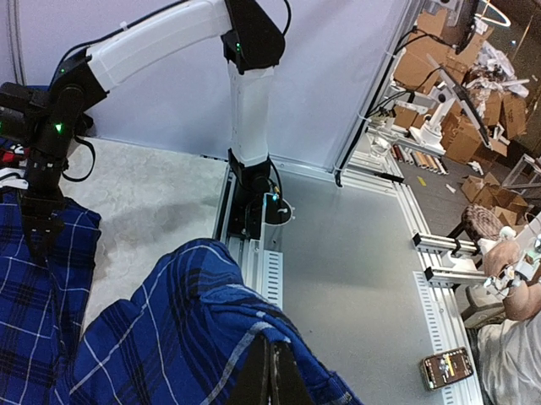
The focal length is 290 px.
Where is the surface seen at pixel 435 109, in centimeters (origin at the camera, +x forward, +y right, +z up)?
(108.4, 74.2, 39.3)

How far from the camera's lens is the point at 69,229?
434 millimetres

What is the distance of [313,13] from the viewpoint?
1.793 ft

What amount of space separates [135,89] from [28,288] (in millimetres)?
547

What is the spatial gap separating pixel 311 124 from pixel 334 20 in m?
0.282

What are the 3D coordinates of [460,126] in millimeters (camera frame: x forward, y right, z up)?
(3077, 2487, 921)

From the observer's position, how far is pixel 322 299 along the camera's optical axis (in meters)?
0.521

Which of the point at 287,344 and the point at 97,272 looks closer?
the point at 287,344

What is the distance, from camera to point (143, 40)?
283 millimetres

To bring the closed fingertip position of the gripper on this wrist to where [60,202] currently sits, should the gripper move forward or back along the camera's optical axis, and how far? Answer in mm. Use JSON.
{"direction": "forward", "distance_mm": 229}

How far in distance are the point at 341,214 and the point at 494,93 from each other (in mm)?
3934

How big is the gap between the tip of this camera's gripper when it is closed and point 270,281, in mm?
444

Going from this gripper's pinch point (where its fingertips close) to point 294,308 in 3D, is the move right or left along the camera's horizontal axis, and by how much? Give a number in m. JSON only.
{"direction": "right", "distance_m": 0.047}

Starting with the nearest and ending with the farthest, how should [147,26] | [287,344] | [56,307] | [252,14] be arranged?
1. [287,344]
2. [147,26]
3. [252,14]
4. [56,307]

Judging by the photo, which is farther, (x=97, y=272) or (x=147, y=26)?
(x=97, y=272)

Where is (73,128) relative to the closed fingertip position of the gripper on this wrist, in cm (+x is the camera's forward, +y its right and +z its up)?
(21.0, -25.0, 14.1)

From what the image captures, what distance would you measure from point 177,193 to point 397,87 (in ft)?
1.993

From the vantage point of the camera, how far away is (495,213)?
204.6 cm

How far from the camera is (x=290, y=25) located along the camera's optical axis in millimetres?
568

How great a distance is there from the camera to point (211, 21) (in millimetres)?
304

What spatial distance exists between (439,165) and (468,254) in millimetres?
2782

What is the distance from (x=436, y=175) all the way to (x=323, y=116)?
2.707 m

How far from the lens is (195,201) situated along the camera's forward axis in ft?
2.059

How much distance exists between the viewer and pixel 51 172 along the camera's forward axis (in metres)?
0.309

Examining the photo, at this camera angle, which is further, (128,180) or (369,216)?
(369,216)

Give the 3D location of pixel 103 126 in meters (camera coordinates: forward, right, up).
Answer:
(0.748, -0.494, 0.216)

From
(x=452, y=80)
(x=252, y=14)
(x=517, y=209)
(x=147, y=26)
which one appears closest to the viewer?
(x=147, y=26)
